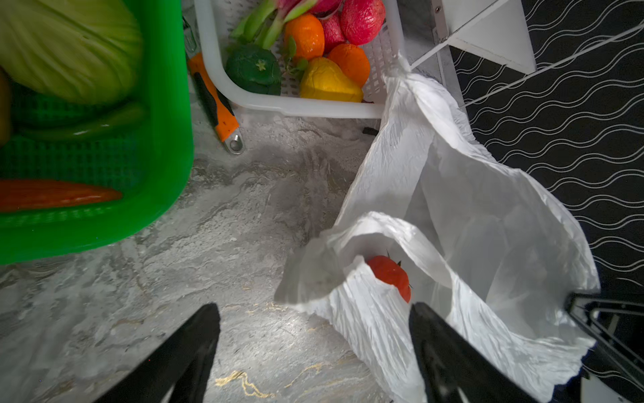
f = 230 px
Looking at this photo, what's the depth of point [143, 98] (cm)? about 22.8cm
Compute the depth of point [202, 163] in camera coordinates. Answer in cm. about 26.6cm
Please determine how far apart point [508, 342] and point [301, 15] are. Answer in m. about 0.370m
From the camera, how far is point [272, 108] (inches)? about 8.1in
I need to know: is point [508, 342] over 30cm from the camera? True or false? false
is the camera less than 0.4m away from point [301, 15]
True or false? true
